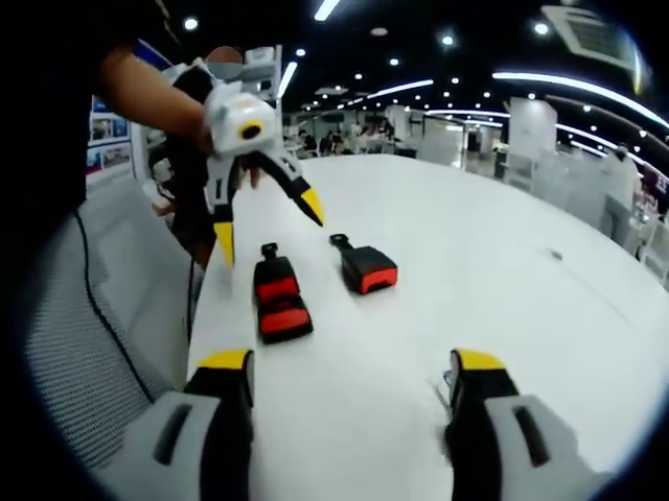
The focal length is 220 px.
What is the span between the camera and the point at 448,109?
4607 millimetres

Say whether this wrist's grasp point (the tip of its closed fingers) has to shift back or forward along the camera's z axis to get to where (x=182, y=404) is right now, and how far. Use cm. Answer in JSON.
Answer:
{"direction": "back", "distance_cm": 5.6}

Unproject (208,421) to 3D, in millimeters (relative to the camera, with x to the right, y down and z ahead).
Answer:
(-59, 74, 64)

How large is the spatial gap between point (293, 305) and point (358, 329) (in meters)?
0.068

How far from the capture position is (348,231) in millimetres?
406

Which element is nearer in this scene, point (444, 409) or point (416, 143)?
point (444, 409)

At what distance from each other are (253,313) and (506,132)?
614.3 centimetres

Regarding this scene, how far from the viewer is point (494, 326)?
193 millimetres

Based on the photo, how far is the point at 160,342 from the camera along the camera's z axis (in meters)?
0.159

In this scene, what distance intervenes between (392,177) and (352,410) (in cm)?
83.1

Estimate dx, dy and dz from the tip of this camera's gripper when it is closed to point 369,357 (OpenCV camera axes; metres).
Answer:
(0.021, 0.029, 0.056)

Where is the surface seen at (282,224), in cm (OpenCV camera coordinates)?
(-12.1, -6.4, 44.3)

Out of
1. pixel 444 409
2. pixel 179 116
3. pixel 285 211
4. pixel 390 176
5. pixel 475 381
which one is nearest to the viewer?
pixel 475 381

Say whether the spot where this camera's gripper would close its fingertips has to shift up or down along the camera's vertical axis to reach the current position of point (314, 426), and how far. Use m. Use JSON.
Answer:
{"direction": "down", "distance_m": 0.064}

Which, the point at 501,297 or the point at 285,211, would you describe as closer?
the point at 501,297

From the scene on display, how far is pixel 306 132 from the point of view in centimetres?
507.1

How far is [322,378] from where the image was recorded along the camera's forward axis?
16.4 cm

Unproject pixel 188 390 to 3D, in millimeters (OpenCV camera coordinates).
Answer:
(-85, 75, 83)

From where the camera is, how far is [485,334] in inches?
7.31

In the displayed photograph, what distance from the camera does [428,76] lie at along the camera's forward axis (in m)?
3.807

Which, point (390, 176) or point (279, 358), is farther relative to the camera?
point (390, 176)

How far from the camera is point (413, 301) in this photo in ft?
0.792

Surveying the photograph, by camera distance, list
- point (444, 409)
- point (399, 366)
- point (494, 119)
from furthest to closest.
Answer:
point (494, 119)
point (399, 366)
point (444, 409)

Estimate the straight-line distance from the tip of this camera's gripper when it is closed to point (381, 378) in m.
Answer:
0.062

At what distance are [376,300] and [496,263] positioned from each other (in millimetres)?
220

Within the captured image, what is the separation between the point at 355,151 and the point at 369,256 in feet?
17.982
